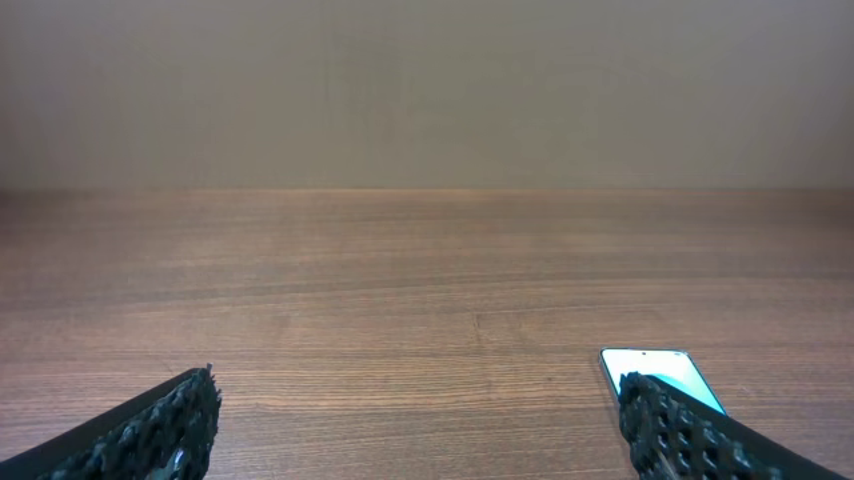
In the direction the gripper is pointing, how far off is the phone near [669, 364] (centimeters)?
18.4
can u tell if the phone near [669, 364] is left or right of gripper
right
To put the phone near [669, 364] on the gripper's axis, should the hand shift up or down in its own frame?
down
